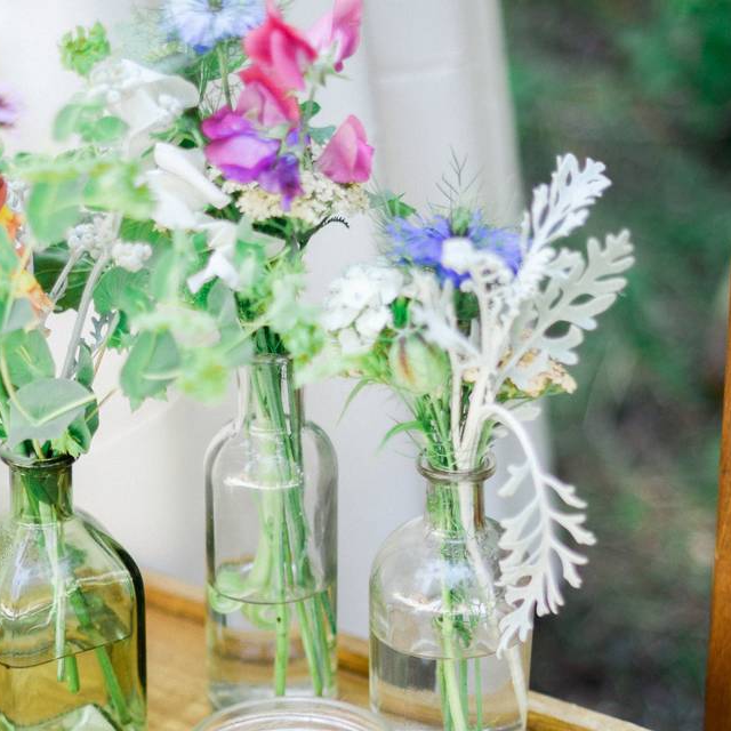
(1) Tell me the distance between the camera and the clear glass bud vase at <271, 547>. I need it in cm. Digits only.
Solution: 84.9
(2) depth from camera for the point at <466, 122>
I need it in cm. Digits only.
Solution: 102.1
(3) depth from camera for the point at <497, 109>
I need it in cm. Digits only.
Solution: 104.0
